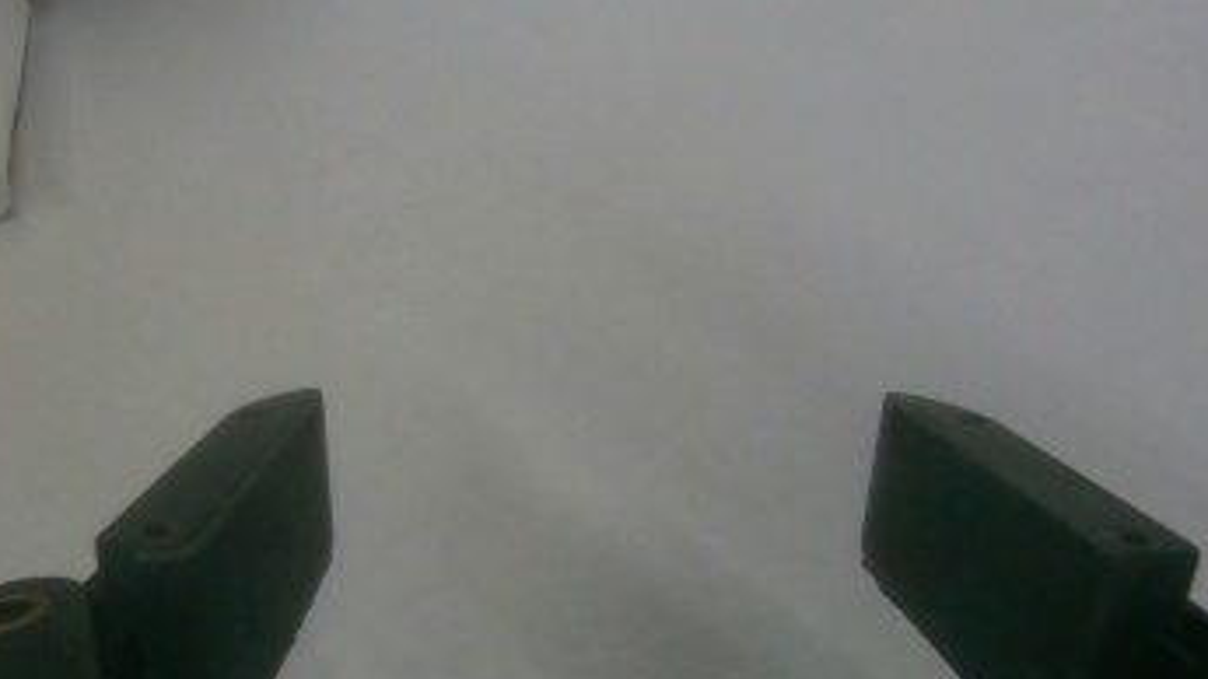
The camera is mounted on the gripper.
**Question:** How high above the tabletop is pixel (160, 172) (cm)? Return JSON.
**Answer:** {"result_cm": 0.0}

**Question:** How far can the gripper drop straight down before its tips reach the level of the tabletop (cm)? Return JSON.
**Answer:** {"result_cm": 3.8}

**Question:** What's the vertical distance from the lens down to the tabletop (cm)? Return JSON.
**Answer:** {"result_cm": 13.9}

